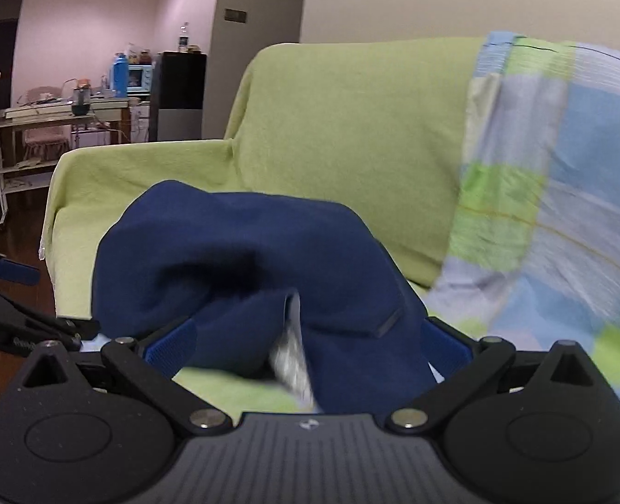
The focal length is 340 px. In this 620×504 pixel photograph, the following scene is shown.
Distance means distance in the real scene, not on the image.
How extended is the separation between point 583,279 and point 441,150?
0.280m

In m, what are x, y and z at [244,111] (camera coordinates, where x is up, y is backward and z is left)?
(0.455, -1.031, 0.214)

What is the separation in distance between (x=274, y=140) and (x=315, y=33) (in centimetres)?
61.6

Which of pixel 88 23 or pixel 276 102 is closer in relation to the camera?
pixel 276 102

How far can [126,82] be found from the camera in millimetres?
2183

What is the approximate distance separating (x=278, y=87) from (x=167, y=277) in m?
0.668

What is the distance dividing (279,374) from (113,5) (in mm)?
3851

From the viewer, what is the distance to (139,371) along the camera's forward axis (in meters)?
0.071

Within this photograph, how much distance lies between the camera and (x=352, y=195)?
2.011 feet

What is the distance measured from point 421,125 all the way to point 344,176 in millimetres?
182

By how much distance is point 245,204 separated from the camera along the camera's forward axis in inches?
15.86

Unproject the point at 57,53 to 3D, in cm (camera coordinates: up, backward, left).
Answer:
(195.7, -227.4, 254.6)

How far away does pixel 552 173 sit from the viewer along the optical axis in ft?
1.142

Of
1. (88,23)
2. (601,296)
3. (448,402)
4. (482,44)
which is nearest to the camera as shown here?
(448,402)

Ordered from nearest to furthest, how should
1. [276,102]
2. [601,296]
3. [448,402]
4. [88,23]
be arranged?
1. [448,402]
2. [601,296]
3. [276,102]
4. [88,23]

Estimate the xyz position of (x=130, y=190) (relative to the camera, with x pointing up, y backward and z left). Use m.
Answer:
(0.180, -0.903, 0.536)

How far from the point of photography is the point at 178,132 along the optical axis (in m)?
2.207

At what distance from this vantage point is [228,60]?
79.27 inches

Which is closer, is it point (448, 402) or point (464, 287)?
point (448, 402)

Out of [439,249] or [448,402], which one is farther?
[439,249]

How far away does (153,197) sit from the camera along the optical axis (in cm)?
38.2

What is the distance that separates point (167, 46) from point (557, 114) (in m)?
3.099

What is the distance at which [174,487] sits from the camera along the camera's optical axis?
3.9 cm
